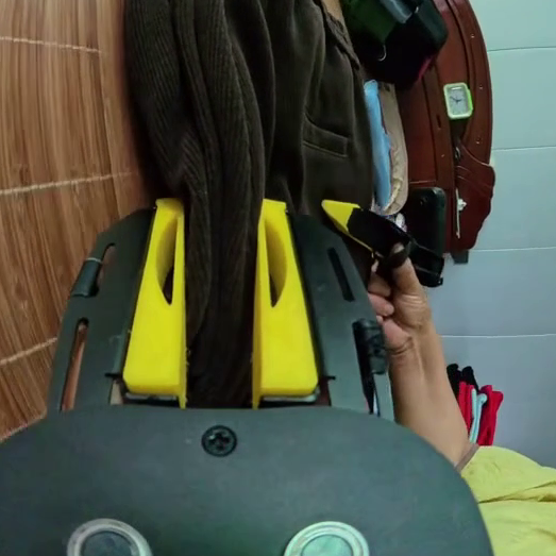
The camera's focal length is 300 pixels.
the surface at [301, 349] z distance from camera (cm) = 7.8
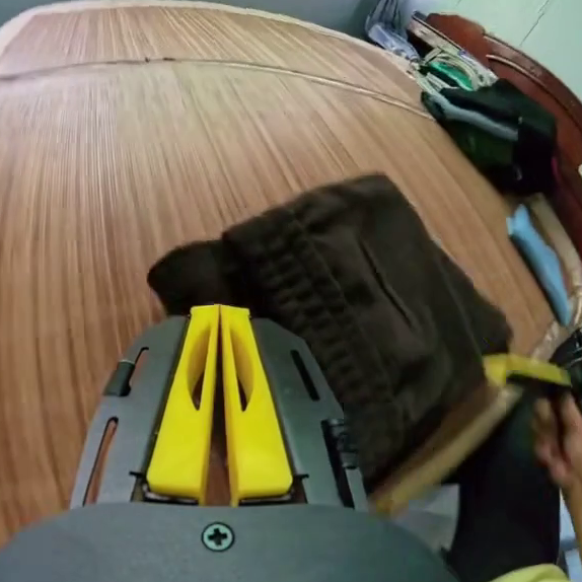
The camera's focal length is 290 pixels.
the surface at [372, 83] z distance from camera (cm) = 80.5
